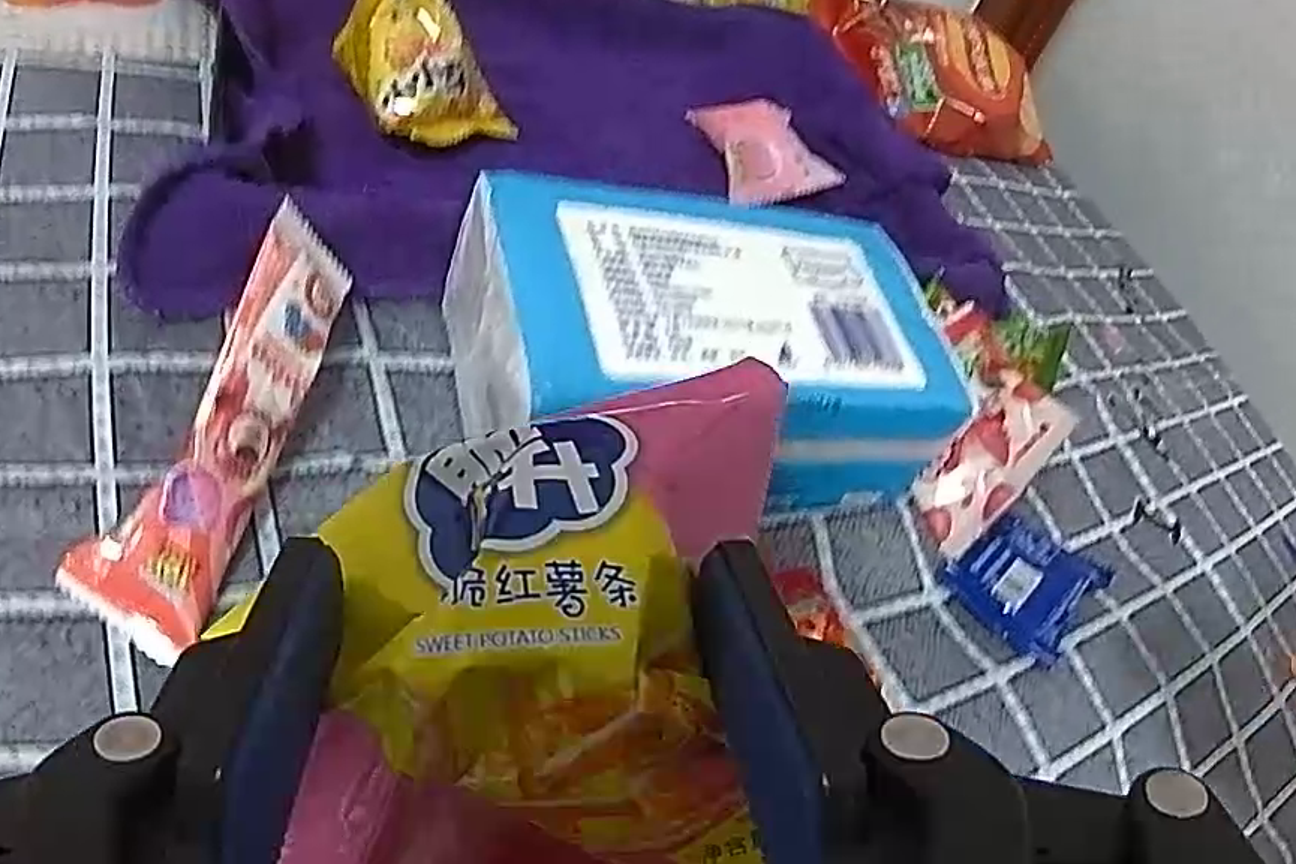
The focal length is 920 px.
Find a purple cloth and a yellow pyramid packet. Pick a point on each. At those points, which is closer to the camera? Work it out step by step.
Purple cloth: at (577, 81), depth ≈ 43.7 cm
Yellow pyramid packet: at (420, 50), depth ≈ 34.7 cm
Depths: 34.7 < 43.7
Answer: yellow pyramid packet
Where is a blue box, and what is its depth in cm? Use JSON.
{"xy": [700, 319], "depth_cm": 25.3}
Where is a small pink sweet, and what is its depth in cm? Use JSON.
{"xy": [758, 150], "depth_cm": 41.0}
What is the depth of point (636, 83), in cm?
45.3
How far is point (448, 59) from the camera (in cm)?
35.3
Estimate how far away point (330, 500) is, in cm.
24.4
